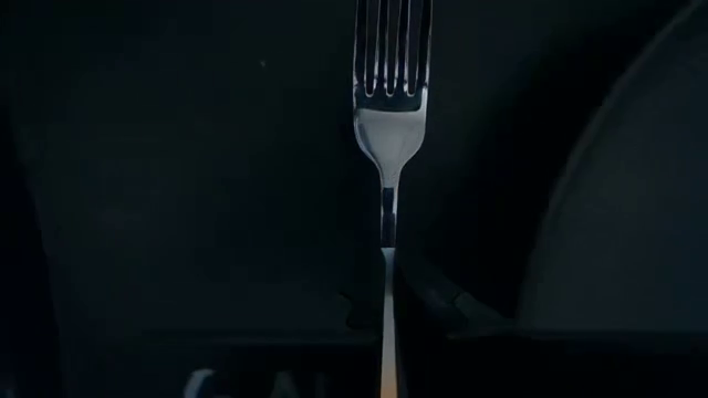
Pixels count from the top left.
Estimate depth: point (506, 51).
A: 185 millimeters
B: 120 millimeters
=> B
i need the depth for point (271, 377)
A: 34 millimeters
B: 63 millimeters
=> A
45 millimeters — is the fork at pixel (389, 123) closer than that to the camera?
A: Yes
B: No
=> B
Tell me how far into the scene point (486, 74) sits, measured from the camera.
A: 194 millimeters
B: 76 millimeters
C: 121 millimeters
D: 312 millimeters
=> C
Estimate the camera's range to point (624, 226).
A: 138 millimeters
B: 284 millimeters
=> A
